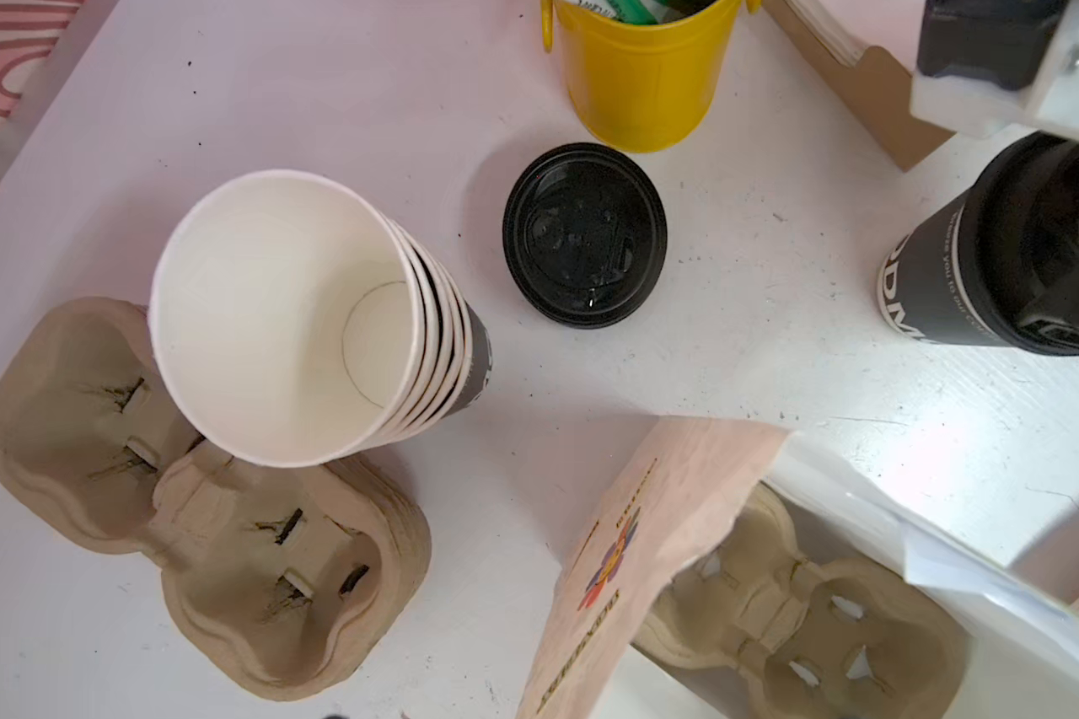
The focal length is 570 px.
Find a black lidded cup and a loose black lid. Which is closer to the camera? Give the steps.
Black lidded cup: at (941, 278), depth ≈ 26.5 cm
Loose black lid: at (584, 233), depth ≈ 32.4 cm
Depths: 26.5 < 32.4
Closer to the camera: black lidded cup
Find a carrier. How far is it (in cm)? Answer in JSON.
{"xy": [793, 628], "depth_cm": 33.2}
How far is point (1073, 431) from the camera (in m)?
0.343
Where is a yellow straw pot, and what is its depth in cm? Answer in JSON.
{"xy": [639, 67], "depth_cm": 27.0}
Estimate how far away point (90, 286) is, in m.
0.367
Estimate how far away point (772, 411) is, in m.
0.350
